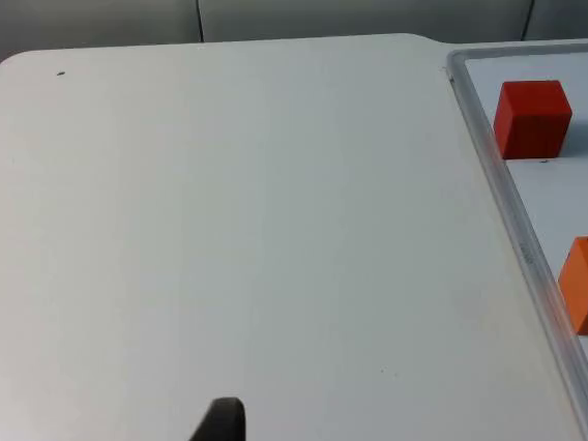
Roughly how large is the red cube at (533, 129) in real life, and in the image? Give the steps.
Physical span ~ 6.8 cm
Opposite edges: (533, 81), (533, 158)
Span in the image = 158 - 81 = 77 px
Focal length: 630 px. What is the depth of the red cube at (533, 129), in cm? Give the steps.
Depth = focal length * physical span / span in the image = 630 * 6.8 / 77 = 55.6 cm
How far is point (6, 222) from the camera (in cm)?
56.0
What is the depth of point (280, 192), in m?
0.571
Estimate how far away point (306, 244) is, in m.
0.527
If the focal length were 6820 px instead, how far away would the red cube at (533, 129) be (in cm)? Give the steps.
Depth = focal length * physical span / span in the image = 6820 * 6.8 / 77 = 602.3 cm
